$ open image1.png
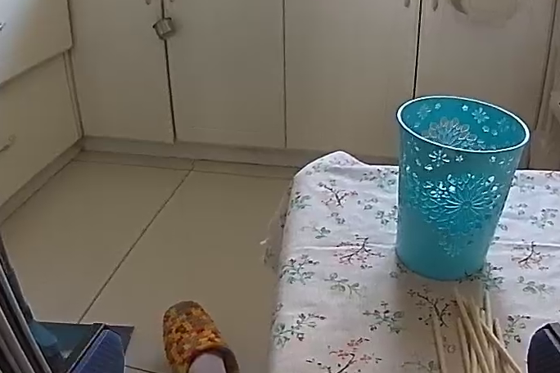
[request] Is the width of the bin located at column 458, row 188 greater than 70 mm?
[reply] Yes.
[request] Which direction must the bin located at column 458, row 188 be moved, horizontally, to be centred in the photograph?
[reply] Left.
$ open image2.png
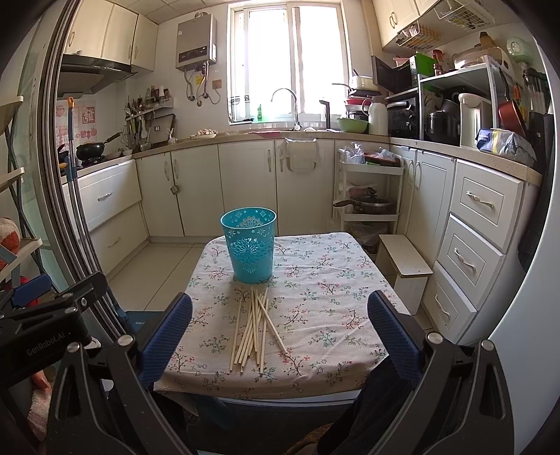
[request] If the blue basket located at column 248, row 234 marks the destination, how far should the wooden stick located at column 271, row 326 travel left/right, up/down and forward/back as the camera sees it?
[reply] Left 51 mm / up 173 mm / forward 65 mm.
